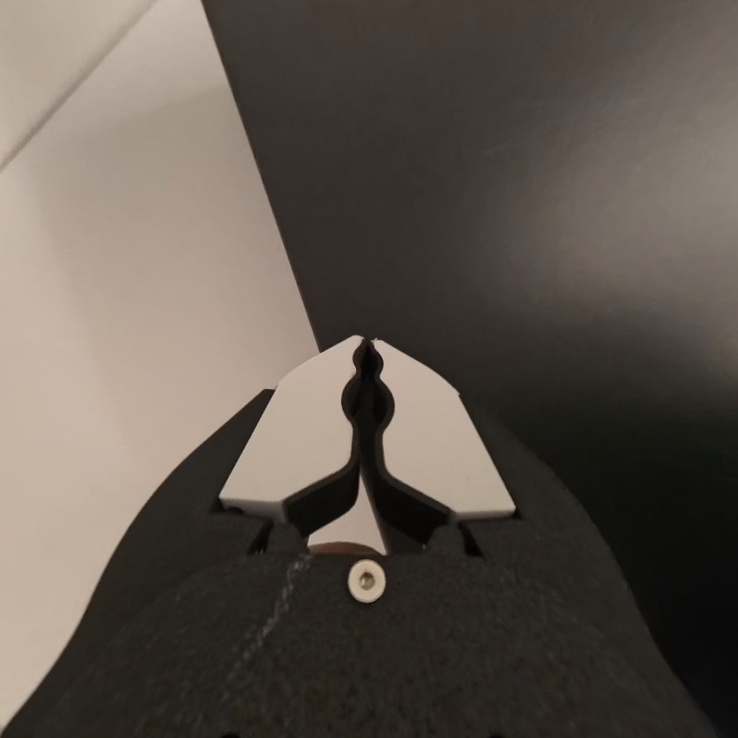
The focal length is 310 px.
1. The point at (x=114, y=92) closer than the point at (x=519, y=110)?
a. Yes
b. No
b.
2. The point at (x=47, y=479) closer than the point at (x=620, y=65)?
a. No
b. Yes
a.
3. Judge whether the point at (x=211, y=14) lies more than 60 millimetres away from the camera.
a. No
b. Yes
b.
